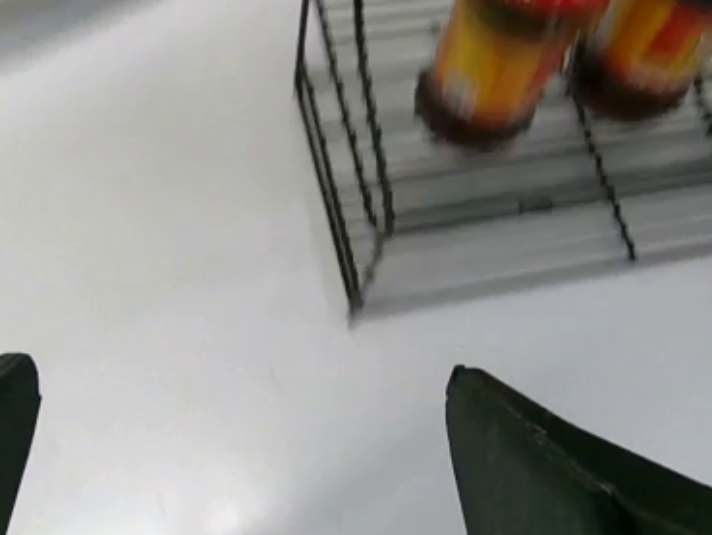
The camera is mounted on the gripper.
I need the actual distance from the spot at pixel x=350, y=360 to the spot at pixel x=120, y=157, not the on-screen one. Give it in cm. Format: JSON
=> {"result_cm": 23.5}
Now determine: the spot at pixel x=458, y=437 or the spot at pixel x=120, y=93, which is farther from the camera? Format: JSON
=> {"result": "spot at pixel x=120, y=93"}
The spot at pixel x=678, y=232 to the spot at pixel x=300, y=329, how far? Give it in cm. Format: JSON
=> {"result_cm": 30.1}
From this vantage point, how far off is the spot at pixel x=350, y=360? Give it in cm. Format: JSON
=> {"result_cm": 53.9}
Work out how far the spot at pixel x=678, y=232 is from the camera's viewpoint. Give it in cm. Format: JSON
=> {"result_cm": 60.9}
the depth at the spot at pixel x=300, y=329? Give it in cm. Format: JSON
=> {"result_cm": 54.2}
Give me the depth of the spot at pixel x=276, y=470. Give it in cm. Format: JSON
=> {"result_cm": 50.4}
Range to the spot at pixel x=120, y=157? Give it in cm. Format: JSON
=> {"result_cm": 57.3}
